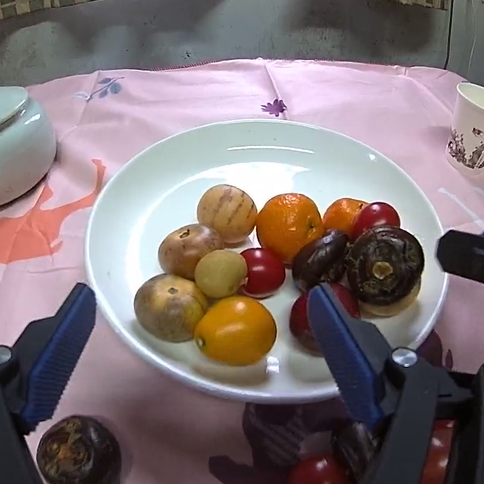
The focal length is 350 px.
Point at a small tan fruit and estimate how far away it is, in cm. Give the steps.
Position in the image: (220, 273)
Edge pixels: (195, 281), (246, 266)
Apparent span = sqrt((246 - 195)^2 + (281 - 266)^2) = 53 px
True span ≈ 2.9 cm
Depth = focal length * true span / apparent span = 350 * 2.9 / 53 = 19.2 cm
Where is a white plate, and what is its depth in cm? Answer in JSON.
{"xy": [138, 187], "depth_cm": 27.4}
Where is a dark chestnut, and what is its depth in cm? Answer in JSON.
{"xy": [385, 264], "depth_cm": 15.5}
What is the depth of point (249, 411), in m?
0.157
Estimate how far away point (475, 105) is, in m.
0.250
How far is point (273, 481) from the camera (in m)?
0.126
